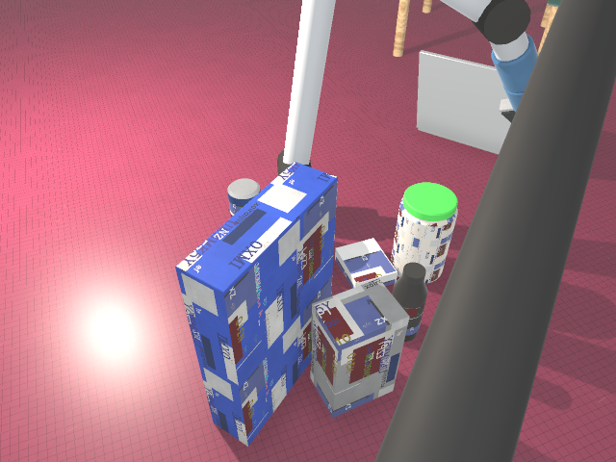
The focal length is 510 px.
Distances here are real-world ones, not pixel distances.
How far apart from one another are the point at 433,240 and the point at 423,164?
368 millimetres

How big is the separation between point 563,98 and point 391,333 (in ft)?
1.054

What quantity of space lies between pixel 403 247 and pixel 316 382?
25.4 cm

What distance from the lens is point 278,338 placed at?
0.595 metres

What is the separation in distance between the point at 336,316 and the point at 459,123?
0.687 metres

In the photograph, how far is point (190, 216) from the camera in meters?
0.973

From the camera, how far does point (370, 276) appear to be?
82.4 centimetres

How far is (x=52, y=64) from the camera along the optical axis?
1474 mm

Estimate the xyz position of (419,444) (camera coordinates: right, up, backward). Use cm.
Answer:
(5.4, -10.3, -25.0)

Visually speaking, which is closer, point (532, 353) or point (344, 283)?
point (532, 353)

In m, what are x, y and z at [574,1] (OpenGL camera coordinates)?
(0.233, 0.201, -0.459)

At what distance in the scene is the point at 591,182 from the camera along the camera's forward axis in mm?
1057

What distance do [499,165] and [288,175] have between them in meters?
0.256

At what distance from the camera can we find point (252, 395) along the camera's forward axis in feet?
1.937

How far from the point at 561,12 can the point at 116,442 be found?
686mm

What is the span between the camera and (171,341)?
29.92 inches

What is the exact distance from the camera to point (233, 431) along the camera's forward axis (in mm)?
641

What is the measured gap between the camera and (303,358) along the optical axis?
703 mm

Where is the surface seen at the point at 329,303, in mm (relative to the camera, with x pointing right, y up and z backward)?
(25, -86, -606)
